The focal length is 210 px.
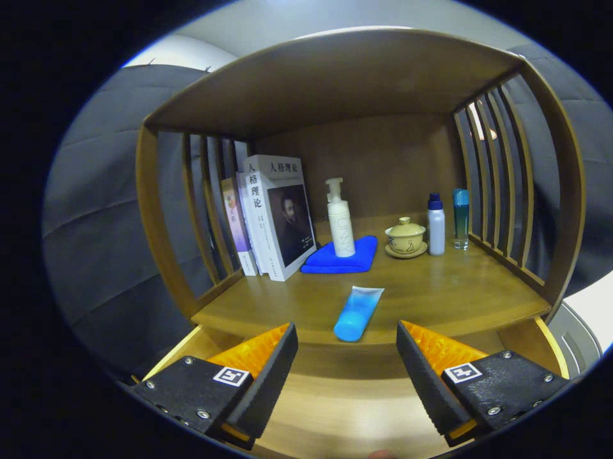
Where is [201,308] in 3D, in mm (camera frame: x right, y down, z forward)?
(-190, 152, 308)

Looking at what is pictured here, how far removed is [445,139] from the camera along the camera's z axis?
368mm

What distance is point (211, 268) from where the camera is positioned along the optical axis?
14.42 inches

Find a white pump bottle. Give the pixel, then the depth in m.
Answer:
[341,220], 0.407 m

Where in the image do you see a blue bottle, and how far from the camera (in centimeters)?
(460, 218), 33.3 centimeters

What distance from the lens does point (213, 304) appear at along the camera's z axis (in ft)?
1.05

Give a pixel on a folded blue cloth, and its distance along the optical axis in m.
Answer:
(341, 260), 0.379 m

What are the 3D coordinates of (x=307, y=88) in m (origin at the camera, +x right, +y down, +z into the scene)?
(-0.011, -0.255, 0.259)

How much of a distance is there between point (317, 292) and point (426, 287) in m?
0.17

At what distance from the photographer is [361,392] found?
15.4 centimetres

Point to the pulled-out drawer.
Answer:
(338, 408)

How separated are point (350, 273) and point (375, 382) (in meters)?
0.23

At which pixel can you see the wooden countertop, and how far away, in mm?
(440,293), 226 mm

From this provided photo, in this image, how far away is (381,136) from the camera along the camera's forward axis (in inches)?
16.74

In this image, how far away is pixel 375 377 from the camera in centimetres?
15.7

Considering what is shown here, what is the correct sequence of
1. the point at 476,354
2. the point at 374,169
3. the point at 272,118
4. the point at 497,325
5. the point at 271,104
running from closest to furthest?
the point at 476,354 < the point at 497,325 < the point at 271,104 < the point at 272,118 < the point at 374,169

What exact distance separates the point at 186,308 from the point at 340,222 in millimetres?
339

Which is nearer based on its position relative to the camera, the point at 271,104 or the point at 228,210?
the point at 271,104

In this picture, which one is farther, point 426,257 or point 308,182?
point 308,182

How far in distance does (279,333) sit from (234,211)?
0.34m

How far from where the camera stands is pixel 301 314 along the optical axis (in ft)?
0.85

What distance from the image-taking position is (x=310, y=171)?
1.660 feet

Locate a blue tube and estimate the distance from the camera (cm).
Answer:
(357, 312), 20.0 cm
